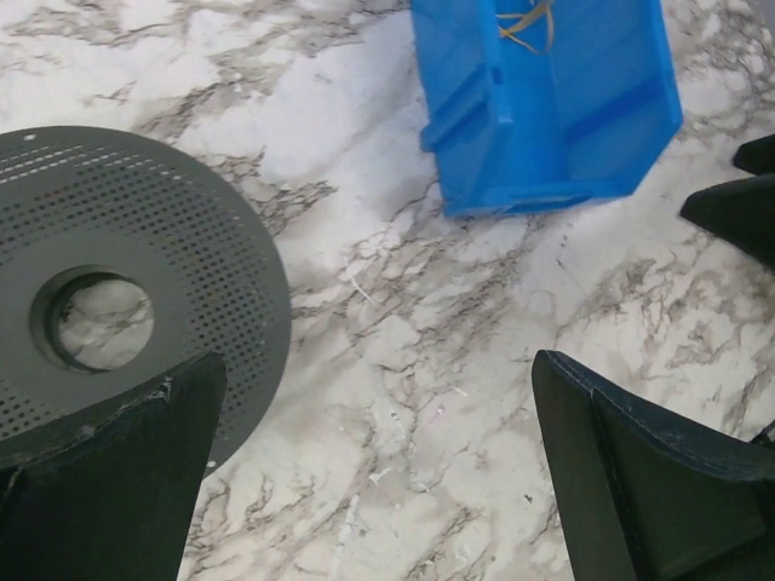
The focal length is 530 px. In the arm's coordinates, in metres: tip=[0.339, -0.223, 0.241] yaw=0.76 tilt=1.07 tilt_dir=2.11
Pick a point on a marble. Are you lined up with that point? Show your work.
Marble: at (382, 484)
Where the gripper would land if lowered vertically: (287, 370)
Error right in the picture ~ 0.081 m
Error up in the picture ~ -0.080 m
Picture right, in the arm's axes = (cos(yaw), sin(yaw)) = (cos(0.76), sin(0.76)) = (0.725, 0.689)
Picture up, in the arm's axes = (-sin(yaw), cos(yaw)) = (-0.689, 0.725)
Move = error right * picture right + error up * picture up = 0.081 * (0.725, 0.689) + (-0.080) * (-0.689, 0.725) = (0.114, -0.002) m
Target = tip + move = (0.339, -0.223) + (0.114, -0.002) = (0.453, -0.225) m
Length of the move = sqrt(0.114**2 + (-0.002)**2) = 0.114 m
Lined up (within 0.02 m)? 0.114 >= 0.02, so no
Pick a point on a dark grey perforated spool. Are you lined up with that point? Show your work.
Dark grey perforated spool: at (53, 205)
Where the gripper would land if lowered vertically: (287, 370)
Error right in the picture ~ -0.119 m
Error up in the picture ~ 0.081 m
Picture right, in the arm's axes = (cos(yaw), sin(yaw)) = (cos(0.76), sin(0.76)) = (0.725, 0.689)
Picture up, in the arm's axes = (-sin(yaw), cos(yaw)) = (-0.689, 0.725)
Move = error right * picture right + error up * picture up = -0.119 * (0.725, 0.689) + 0.081 * (-0.689, 0.725) = (-0.142, -0.023) m
Target = tip + move = (0.339, -0.223) + (-0.142, -0.023) = (0.197, -0.246) m
Length of the move = sqrt((-0.142)**2 + (-0.023)**2) = 0.144 m
Lined up (within 0.02 m)? 0.144 >= 0.02, so no
